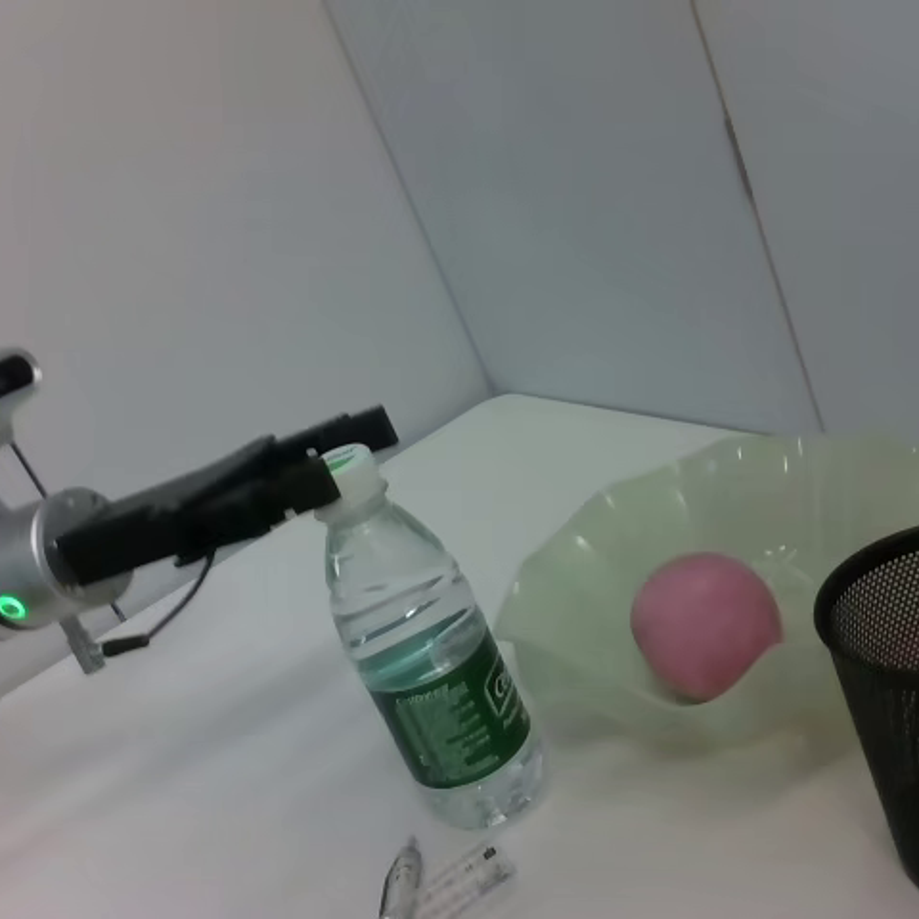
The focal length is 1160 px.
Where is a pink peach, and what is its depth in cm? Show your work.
Location: (703, 623)
Endpoints: (651, 668), (754, 573)
Size in the image = √((754 - 651)² + (668 - 573)²) = 140 px
Actual size ≈ 6.2 cm
Depth = focal length · actual size / size in the image = 1160 · 6.2 / 140 = 51.4 cm
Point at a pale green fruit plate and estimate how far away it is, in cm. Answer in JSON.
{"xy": [584, 575], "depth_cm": 60.0}
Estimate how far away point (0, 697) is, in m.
0.88
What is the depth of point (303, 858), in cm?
54.9
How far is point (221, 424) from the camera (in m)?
0.94
